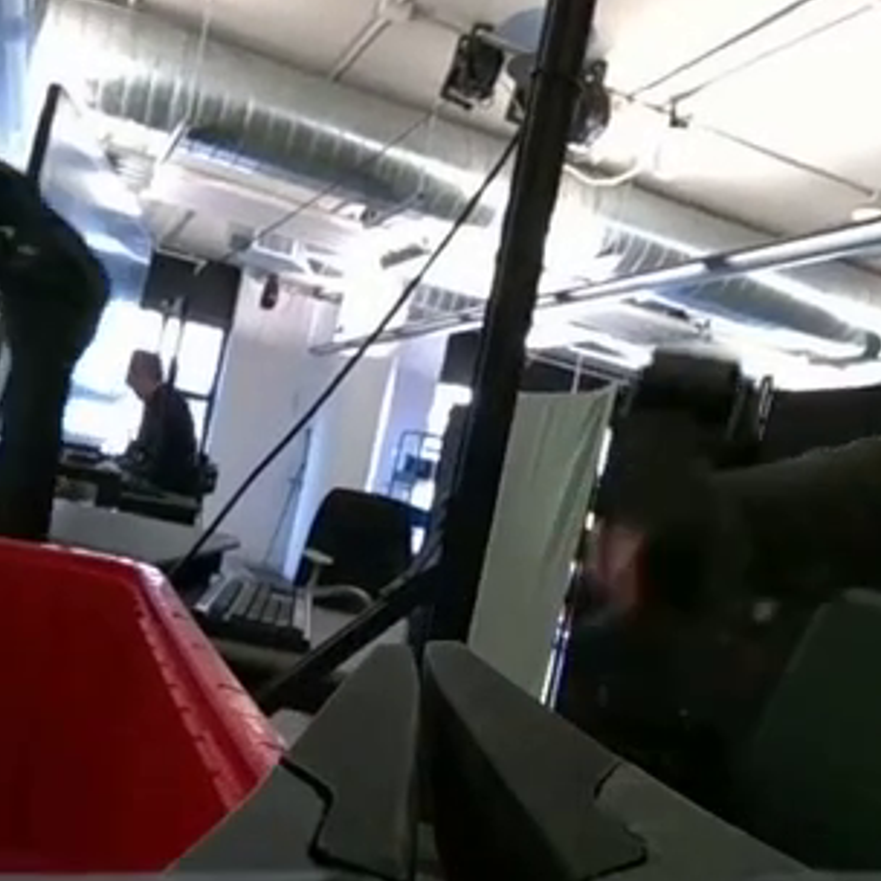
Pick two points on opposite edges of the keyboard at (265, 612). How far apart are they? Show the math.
Actual size: about 14.8 cm
Edges: (198, 601), (307, 620)
Apparent size = sqrt((307 - 198)^2 + (620 - 601)^2) = 111 px
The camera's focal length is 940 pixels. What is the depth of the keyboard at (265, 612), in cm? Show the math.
Depth = focal length * actual size / apparent size = 940 * 14.8 / 111 = 125.3 cm
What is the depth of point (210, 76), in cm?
433.4
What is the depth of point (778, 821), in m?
1.893
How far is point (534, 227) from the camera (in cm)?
80.9
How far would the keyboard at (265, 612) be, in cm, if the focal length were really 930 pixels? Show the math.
Depth = focal length * actual size / apparent size = 930 * 14.8 / 111 = 124.0 cm
